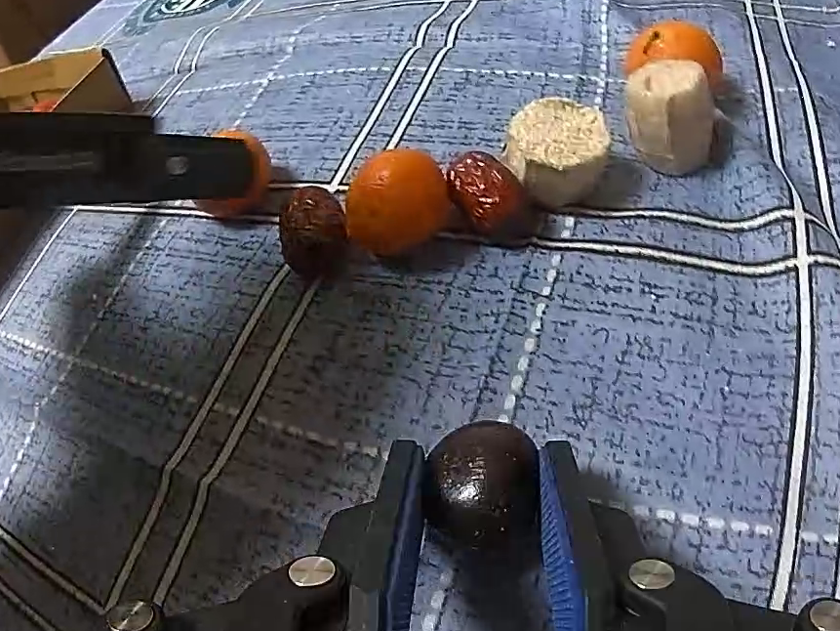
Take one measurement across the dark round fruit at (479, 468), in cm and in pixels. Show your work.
Real size ≈ 2.5 cm
Edge pixels: (478, 422), (481, 548)
Apparent size = √((481 - 478)² + (548 - 422)²) = 126 px
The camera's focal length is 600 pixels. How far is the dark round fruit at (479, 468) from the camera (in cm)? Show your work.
Depth = focal length × real size / apparent size = 600 × 2.5 / 126 = 11.9 cm
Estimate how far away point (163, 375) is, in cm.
16.6
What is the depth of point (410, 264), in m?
0.173
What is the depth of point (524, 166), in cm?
16.6
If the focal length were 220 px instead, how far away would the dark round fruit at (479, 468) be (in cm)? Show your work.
Depth = focal length × real size / apparent size = 220 × 2.5 / 126 = 4.4 cm
